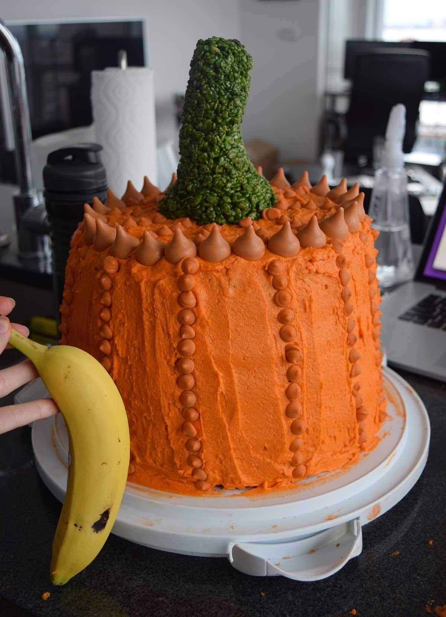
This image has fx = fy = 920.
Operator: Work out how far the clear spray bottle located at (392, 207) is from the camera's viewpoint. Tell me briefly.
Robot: Depth: 129.9 cm.
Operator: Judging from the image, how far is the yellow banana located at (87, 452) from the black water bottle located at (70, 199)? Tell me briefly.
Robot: Close to 34.1 cm.
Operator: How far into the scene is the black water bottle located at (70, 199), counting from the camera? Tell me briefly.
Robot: Approximately 95.6 cm.
